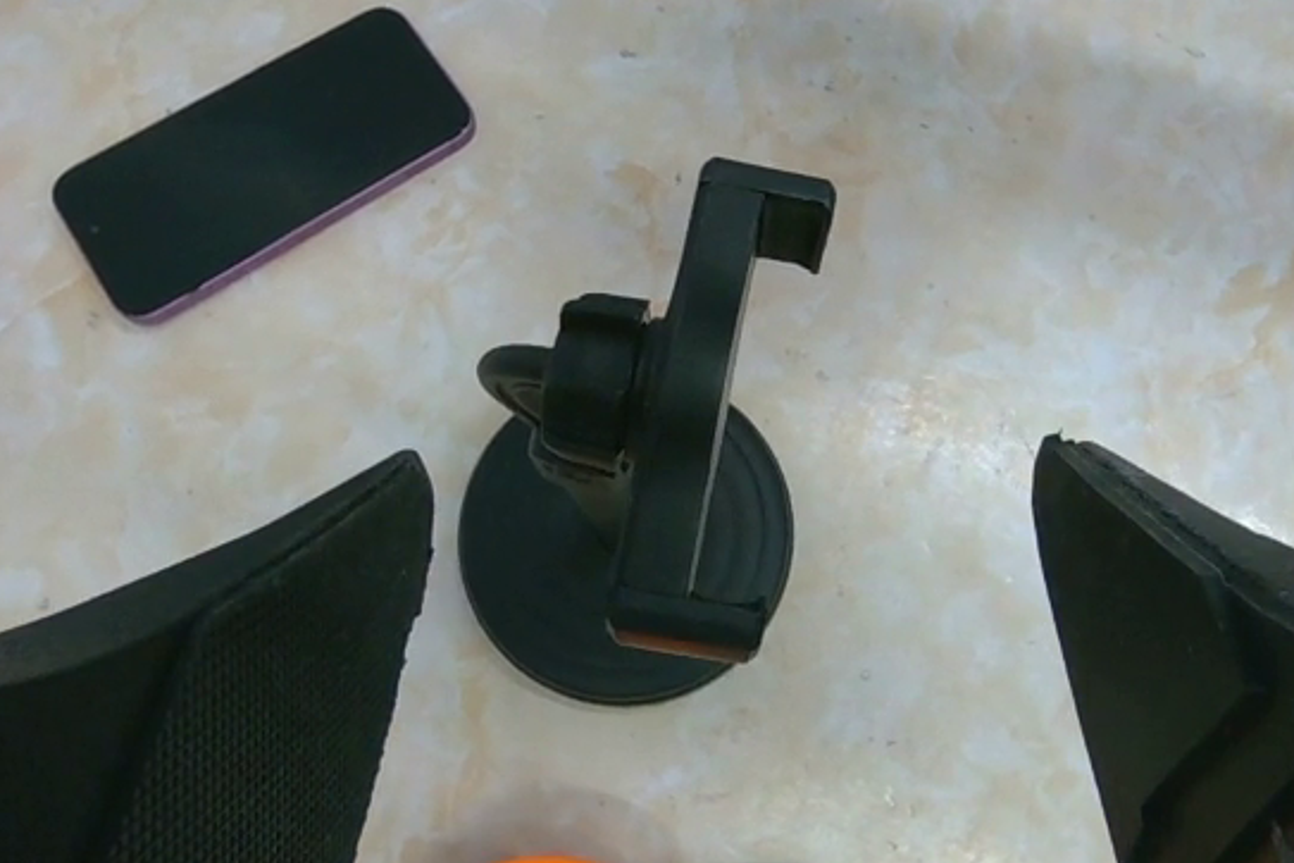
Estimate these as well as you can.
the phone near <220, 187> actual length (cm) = 15
